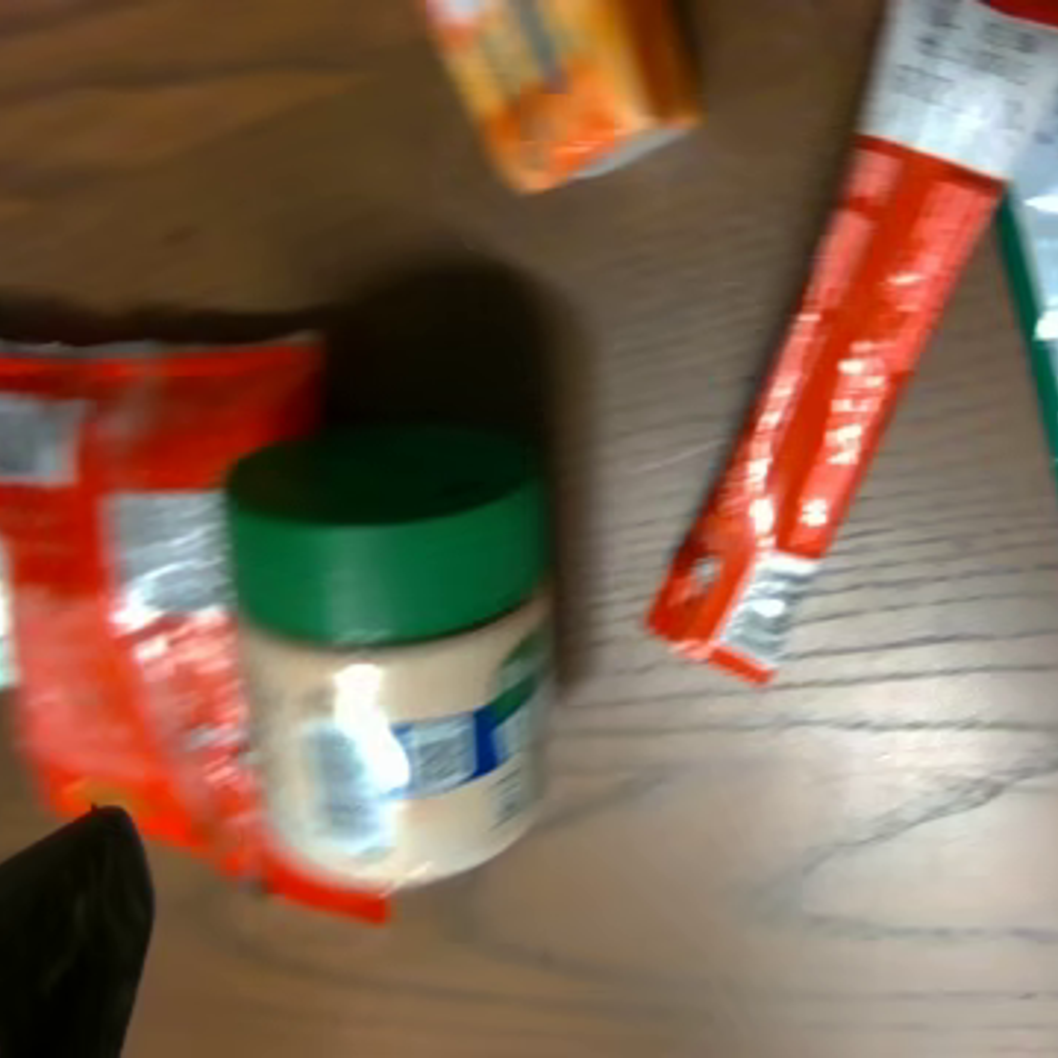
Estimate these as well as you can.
> Give me the width of the green-lidded jar, please.
roughly 0.060 metres
> Give me the range from the camera to the green-lidded jar.
roughly 0.174 metres
> What length does the green-lidded jar have?
roughly 0.098 metres
> How far off is the red snack bag at (95,436) from whoever took this picture?
roughly 0.218 metres
